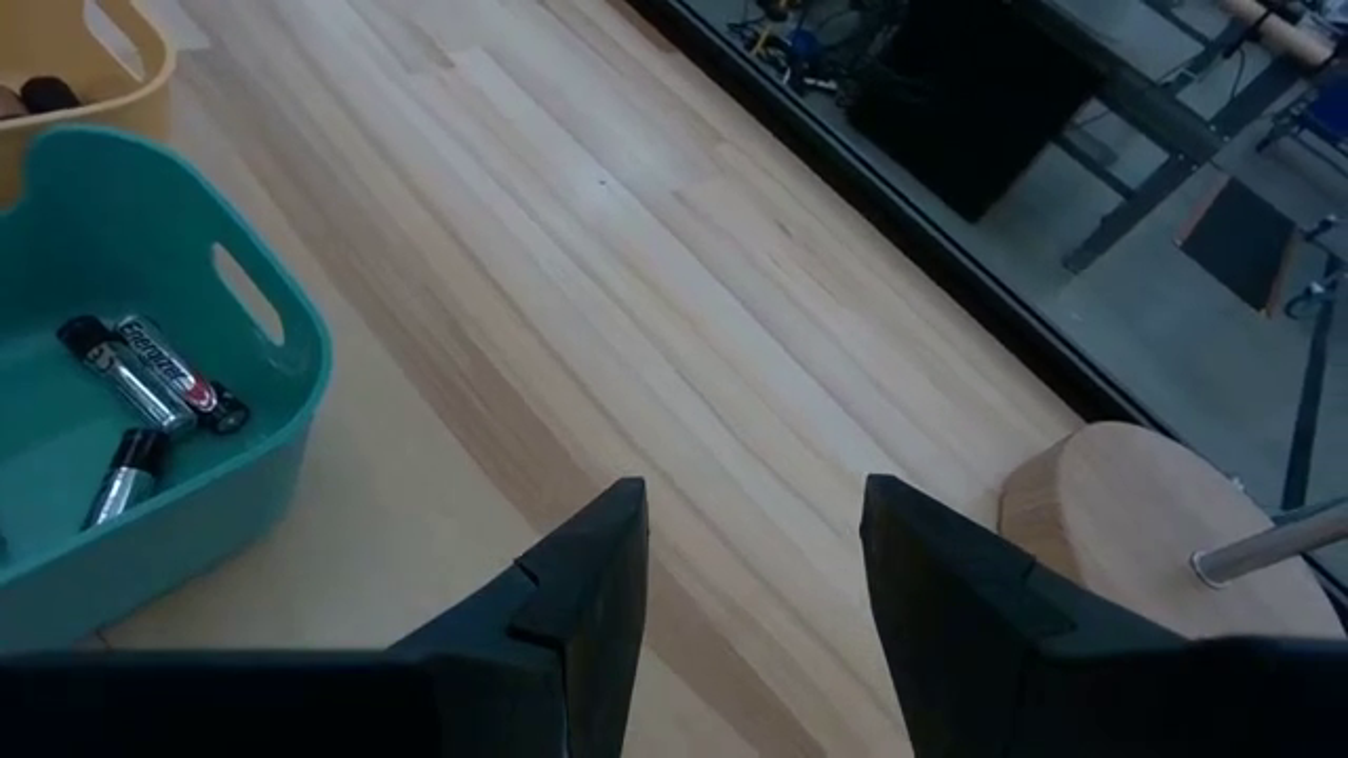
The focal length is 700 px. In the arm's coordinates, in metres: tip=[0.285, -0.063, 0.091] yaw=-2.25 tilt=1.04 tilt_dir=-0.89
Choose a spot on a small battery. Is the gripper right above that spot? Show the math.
Small battery: pixel (222, 411)
Going straight down, the gripper lands at: (582, 677)
Offset right in the image ≈ -0.110 m
Offset up in the image ≈ 0.057 m
Image right, in the arm's axes = (cos(yaw), sin(yaw)) = (cos(-2.25), sin(-2.25)) = (-0.628, -0.778)
Image up, in the arm's axes = (-sin(yaw), cos(yaw)) = (0.778, -0.628)
Move = offset right × image right + offset up × image up = -0.110 × (-0.628, -0.778) + 0.057 × (0.778, -0.628) = (0.113, 0.050) m
Goal = tip + move = (0.285, -0.063) + (0.113, 0.050) = (0.398, -0.013) m
Length of the move = √(0.113² + 0.050²) = 0.124 m
Lined up (within 0.02 m)? 0.124 ≥ 0.02, so no
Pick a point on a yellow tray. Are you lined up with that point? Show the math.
Yellow tray: pixel (53, 45)
Going straight down, the gripper lands at: (582, 677)
Offset right in the image ≈ -0.193 m
Offset up in the image ≈ 0.166 m
Image right, in the arm's axes = (cos(yaw), sin(yaw)) = (cos(-2.25), sin(-2.25)) = (-0.628, -0.778)
Image up, in the arm's axes = (-sin(yaw), cos(yaw)) = (0.778, -0.628)
Move = offset right × image right + offset up × image up = -0.193 × (-0.628, -0.778) + 0.166 × (0.778, -0.628) = (0.250, 0.046) m
Goal = tip + move = (0.285, -0.063) + (0.250, 0.046) = (0.535, -0.017) m
Length of the move = √(0.250² + 0.046²) = 0.254 m
Lined up (within 0.02 m)? 0.254 ≥ 0.02, so no
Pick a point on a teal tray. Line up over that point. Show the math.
Teal tray: pixel (119, 230)
Going straight down, the gripper lands at: (582, 677)
Offset right in the image ≈ -0.141 m
Offset up in the image ≈ 0.089 m
Image right, in the arm's axes = (cos(yaw), sin(yaw)) = (cos(-2.25), sin(-2.25)) = (-0.628, -0.778)
Image up, in the arm's axes = (-sin(yaw), cos(yaw)) = (0.778, -0.628)
Move = offset right × image right + offset up × image up = -0.141 × (-0.628, -0.778) + 0.089 × (0.778, -0.628) = (0.158, 0.054) m
Goal = tip + move = (0.285, -0.063) + (0.158, 0.054) = (0.443, -0.009) m
Length of the move = √(0.158² + 0.054²) = 0.167 m
Lined up to begin with (within 0.02 m)? 0.167 ≥ 0.02, so no
